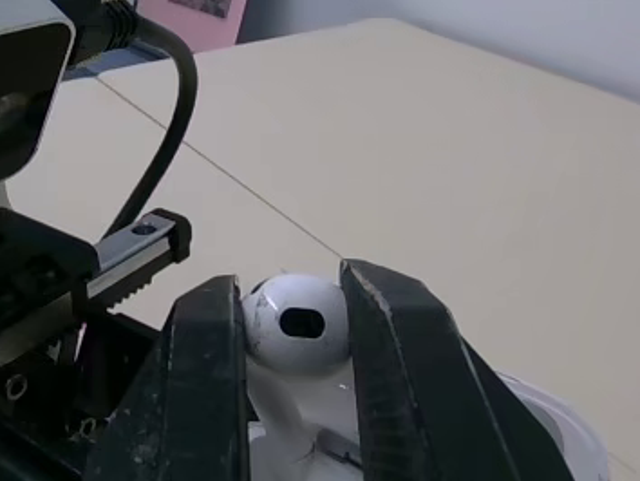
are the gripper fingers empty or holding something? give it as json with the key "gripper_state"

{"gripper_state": "holding something"}

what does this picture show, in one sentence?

it's a close-up of a robot gripper pinching a small shiny white earbud above a light-coloured table.

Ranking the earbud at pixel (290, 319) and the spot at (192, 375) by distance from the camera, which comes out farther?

earbud at pixel (290, 319)

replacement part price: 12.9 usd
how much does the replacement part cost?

the replacement part costs 12.9 usd.

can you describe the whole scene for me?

two dark gripper fingers are holding a glossy white piece that looks like an earbud, with a black oval spot on it. behind it is a pale beige tabletop with a thin seam running across it, and part of a white rounded object shows at the lower right. on the left there's some black and silver hardware with a thick dark cable.

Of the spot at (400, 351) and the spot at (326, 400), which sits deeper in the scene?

spot at (326, 400)

